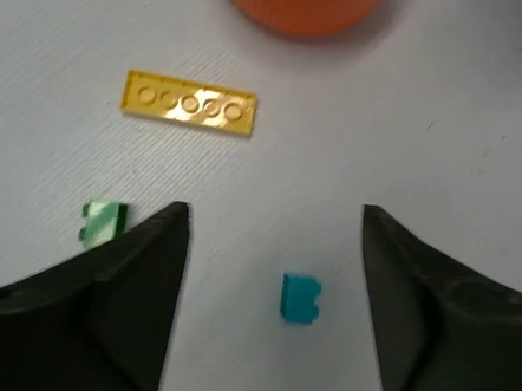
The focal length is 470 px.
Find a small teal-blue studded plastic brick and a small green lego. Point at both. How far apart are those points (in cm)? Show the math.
Small teal-blue studded plastic brick: at (298, 308), depth ≈ 31.5 cm
Small green lego: at (104, 217), depth ≈ 30.3 cm
Offset across the image ≈ 14.2 cm
Depth offset = 31.5 - 30.3 = 1.2 cm
Total distance = √(offset across the image² + depth offset²) = √(14.2² + 1.2²) = 14.3 cm
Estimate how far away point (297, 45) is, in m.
0.369
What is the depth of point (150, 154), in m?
0.342
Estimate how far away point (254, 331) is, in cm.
33.8
